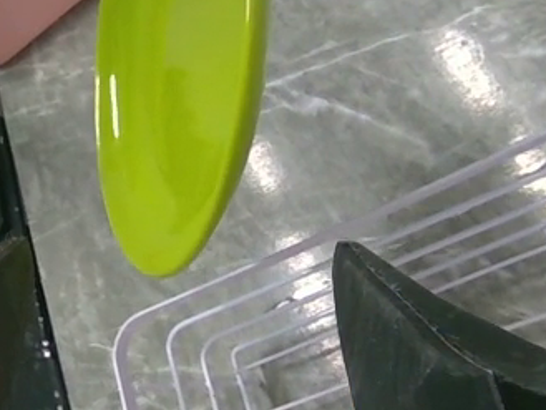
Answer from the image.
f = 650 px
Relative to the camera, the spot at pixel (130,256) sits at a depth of 23 centimetres.
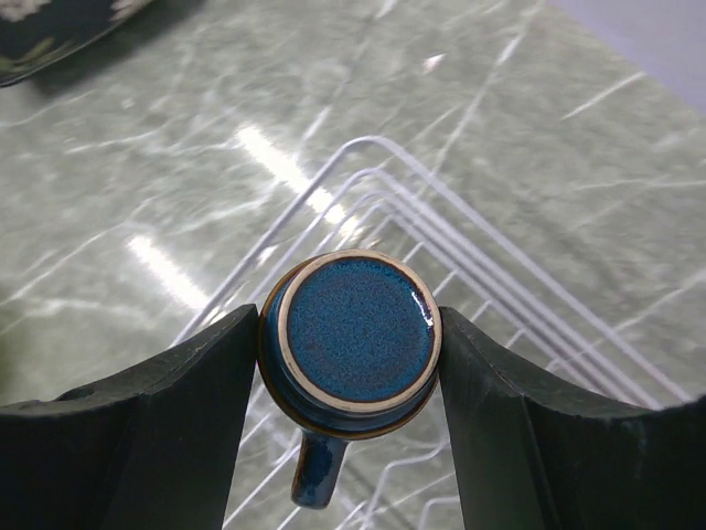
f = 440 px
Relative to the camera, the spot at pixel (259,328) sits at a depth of 14 centimetres.
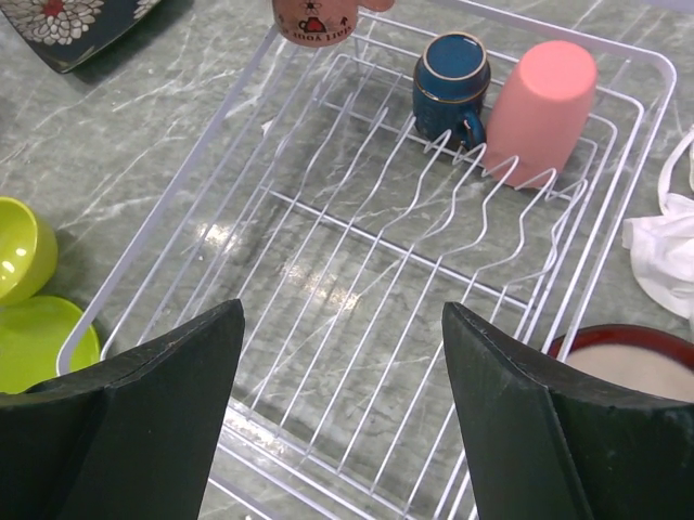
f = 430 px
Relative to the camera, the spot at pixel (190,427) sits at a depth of 10 centimetres.
